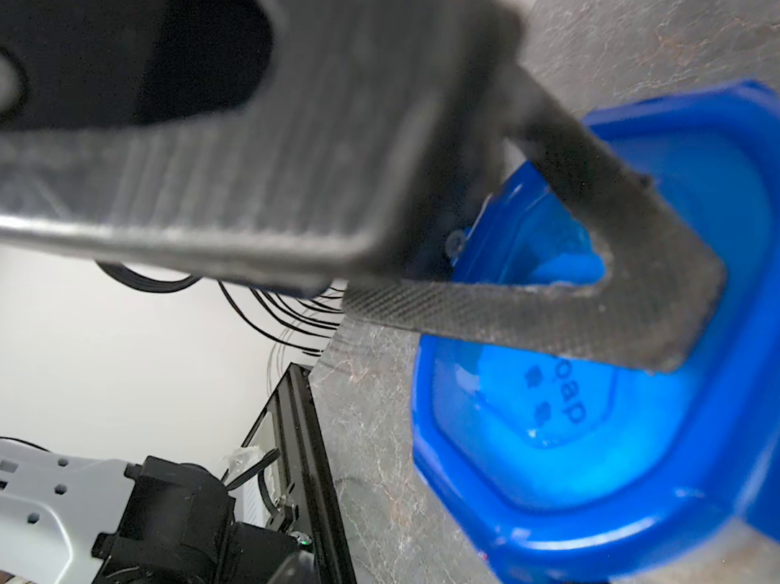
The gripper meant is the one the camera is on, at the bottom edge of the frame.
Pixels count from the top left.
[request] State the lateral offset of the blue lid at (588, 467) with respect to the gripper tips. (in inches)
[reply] right by 0.8 inches
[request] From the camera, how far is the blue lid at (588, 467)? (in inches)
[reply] 2.8 inches
